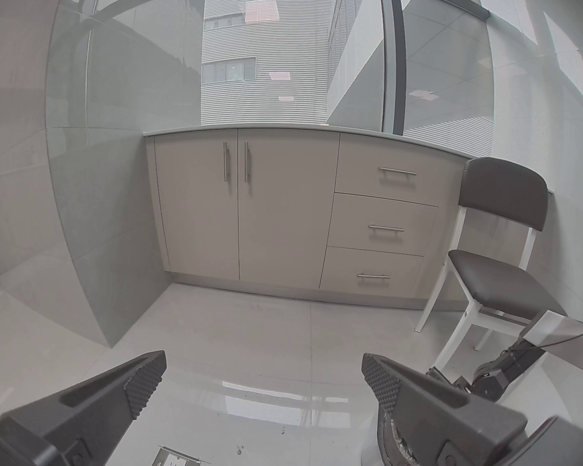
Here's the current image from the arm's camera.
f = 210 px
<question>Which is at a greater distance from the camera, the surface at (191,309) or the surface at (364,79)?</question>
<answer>the surface at (364,79)</answer>
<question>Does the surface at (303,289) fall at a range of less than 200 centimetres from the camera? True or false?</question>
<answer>true</answer>
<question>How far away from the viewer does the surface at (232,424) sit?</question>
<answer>approx. 44.1 centimetres</answer>
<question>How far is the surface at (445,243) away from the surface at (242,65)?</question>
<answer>approx. 146.4 centimetres</answer>
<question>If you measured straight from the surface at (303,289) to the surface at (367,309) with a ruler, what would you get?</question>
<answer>approx. 34.7 centimetres</answer>
